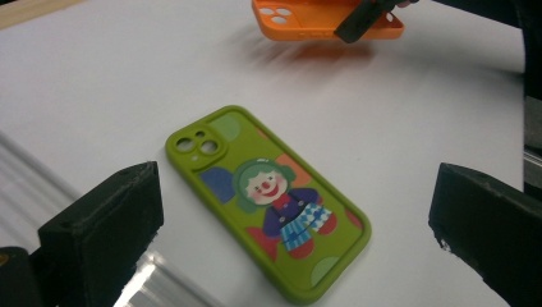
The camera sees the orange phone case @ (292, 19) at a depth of 29 centimeters.
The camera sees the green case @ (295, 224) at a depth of 18 centimeters.
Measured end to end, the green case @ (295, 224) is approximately 15 centimeters.
